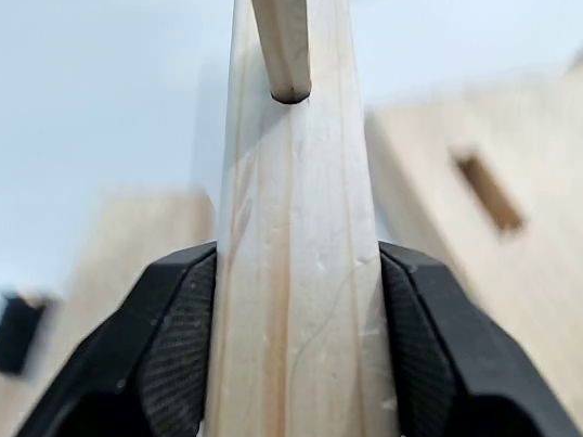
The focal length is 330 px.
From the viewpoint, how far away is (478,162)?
13.1 centimetres

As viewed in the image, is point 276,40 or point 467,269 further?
point 467,269

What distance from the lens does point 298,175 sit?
0.088m

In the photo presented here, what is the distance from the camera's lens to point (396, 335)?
0.070m

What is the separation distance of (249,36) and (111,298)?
0.323ft

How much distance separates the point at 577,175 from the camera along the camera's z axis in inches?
5.09

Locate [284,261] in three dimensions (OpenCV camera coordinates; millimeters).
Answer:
(-2, 11, 79)

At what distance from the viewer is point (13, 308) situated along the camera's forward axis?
0.114 meters

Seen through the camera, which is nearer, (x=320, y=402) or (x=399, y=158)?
(x=320, y=402)

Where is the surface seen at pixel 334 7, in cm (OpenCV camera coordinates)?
(1.5, -7.3, 11.6)

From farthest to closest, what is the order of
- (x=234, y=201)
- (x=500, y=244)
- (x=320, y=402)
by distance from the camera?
1. (x=500, y=244)
2. (x=234, y=201)
3. (x=320, y=402)

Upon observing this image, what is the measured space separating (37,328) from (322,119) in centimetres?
11.6

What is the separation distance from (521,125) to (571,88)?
0.046 meters

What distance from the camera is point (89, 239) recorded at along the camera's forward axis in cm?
12.0

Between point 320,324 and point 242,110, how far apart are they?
6.5 cm

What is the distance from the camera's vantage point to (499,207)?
120 mm

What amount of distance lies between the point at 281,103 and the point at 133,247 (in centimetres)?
7.1

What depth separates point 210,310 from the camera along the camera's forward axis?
7.9 cm

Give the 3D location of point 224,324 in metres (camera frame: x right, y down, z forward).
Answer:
(-0.015, 0.025, 0.075)

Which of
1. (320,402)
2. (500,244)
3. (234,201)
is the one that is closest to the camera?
(320,402)

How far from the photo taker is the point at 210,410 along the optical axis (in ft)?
0.226

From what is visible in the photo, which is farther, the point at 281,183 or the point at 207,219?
the point at 207,219
